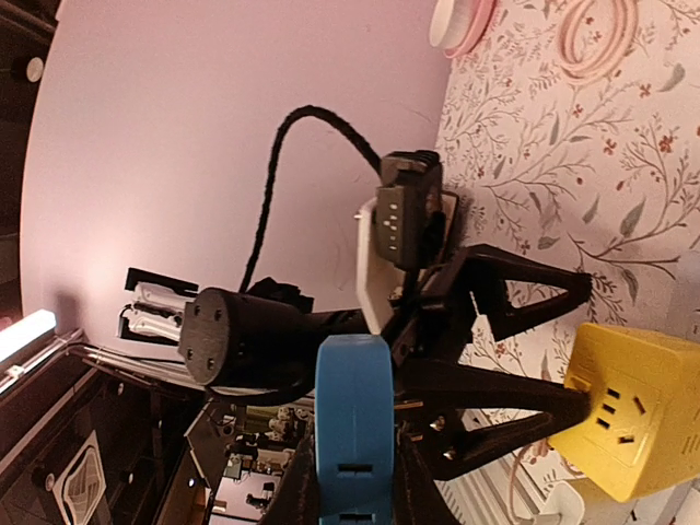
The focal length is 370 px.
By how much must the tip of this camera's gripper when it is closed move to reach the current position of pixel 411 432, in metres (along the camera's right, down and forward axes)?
(0.024, 0.021, 0.053)

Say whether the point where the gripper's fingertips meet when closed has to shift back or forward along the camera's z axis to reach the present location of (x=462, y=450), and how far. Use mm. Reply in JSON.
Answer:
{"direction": "forward", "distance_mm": 57}

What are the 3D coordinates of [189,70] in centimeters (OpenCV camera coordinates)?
(-33.5, -39.2, 65.4)

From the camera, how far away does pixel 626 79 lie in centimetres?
21.1

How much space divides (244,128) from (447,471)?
702mm

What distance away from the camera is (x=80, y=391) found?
2.890 m

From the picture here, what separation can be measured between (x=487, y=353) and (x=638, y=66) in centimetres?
30.7

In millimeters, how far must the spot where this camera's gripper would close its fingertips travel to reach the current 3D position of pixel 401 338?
97

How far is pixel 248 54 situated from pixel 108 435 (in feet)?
14.681

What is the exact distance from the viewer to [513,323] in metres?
0.230

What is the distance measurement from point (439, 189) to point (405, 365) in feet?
0.278

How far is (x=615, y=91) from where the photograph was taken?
8.82 inches

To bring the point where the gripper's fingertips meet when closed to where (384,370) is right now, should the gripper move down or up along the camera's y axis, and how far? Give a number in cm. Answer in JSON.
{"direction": "up", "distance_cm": 2.9}

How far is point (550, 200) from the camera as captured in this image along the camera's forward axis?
306mm

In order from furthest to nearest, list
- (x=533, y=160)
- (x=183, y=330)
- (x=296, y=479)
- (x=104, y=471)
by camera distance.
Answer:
(x=104, y=471), (x=533, y=160), (x=183, y=330), (x=296, y=479)

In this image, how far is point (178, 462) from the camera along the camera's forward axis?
448.2 cm

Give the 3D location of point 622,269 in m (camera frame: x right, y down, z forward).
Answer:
(0.184, 0.006, 0.207)

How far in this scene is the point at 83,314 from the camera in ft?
2.376

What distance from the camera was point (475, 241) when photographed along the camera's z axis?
17.81 inches

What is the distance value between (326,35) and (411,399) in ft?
2.450

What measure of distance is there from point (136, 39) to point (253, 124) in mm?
351

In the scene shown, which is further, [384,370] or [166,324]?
[166,324]

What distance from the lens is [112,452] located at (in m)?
3.354

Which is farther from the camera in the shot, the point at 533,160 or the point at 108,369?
the point at 108,369

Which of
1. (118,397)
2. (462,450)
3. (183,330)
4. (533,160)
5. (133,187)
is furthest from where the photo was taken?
(118,397)

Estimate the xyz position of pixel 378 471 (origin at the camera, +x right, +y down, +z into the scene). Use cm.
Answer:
(0.6, 4.5, 7.1)

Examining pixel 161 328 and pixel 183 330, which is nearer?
pixel 183 330
